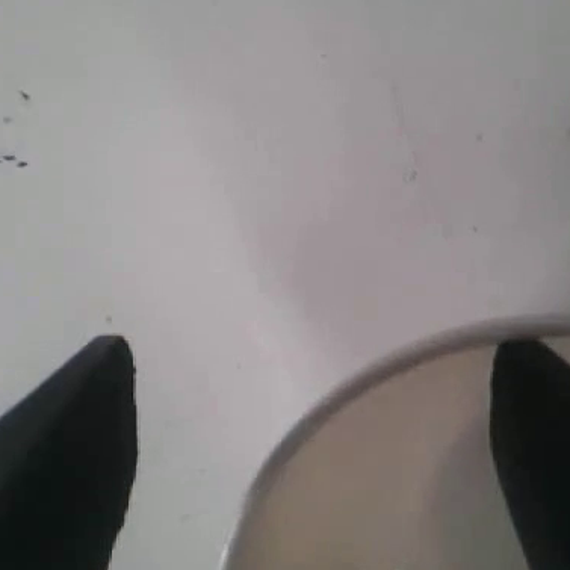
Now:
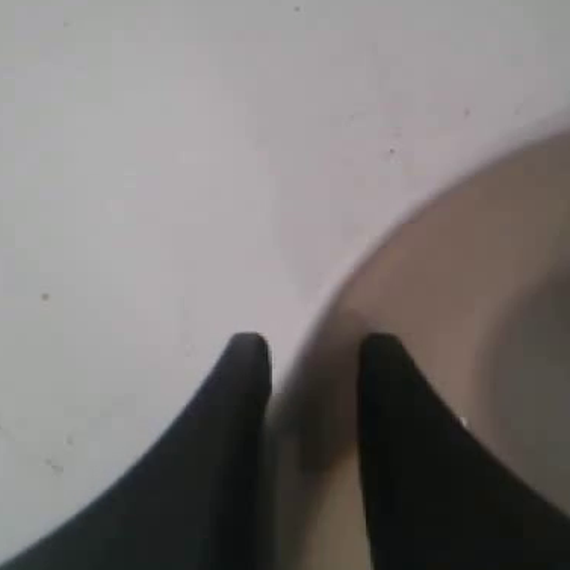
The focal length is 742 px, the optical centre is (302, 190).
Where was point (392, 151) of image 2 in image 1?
[409, 178]
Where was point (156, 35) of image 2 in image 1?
[199, 86]
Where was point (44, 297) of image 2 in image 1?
[107, 320]
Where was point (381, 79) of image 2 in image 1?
[397, 115]
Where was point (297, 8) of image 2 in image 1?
[320, 57]
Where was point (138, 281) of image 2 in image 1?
[189, 303]
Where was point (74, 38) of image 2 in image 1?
[130, 92]
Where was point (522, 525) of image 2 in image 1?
on the gripper
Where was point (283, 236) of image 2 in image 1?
[316, 257]
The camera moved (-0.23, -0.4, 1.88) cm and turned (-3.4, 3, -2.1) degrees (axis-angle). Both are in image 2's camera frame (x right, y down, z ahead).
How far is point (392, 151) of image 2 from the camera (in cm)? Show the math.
In image 1: (409, 178)
Lens distortion: small
With the camera's turn undone = (409, 178) rotated by (3.4, -3, 2.1) degrees = (371, 137)
Disparity in x = 371 - 392 = -21 px
Pixels from centre = 371 - 302 = 69 px
Depth = (focal length · move right - pixels from centre · move ahead) / disparity = (742 · (-0.23) - 69 · 1.88) / (-21) = (-170.66 - 129.72) / (-21) = -300.38 / (-21) = 14.3 cm
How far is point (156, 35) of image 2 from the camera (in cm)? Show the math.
In image 1: (199, 86)
Lens distortion: small
With the camera's turn undone = (199, 86) rotated by (3.4, -3, 2.1) degrees = (163, 35)
Disparity in x = 163 - 156 = 7 px, too small to triangulate
Estimated depth ≈ 14.6 cm
